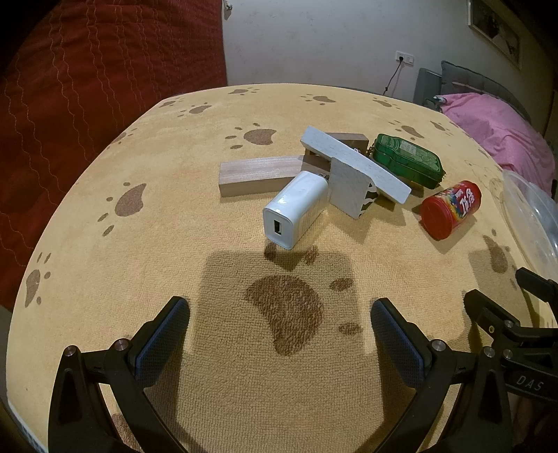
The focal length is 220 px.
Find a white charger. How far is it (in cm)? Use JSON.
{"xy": [289, 214], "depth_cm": 11.5}
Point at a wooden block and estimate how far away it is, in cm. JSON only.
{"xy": [314, 140], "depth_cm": 14.4}
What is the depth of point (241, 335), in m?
0.102
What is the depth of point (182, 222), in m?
0.149
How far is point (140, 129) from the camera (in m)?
0.285
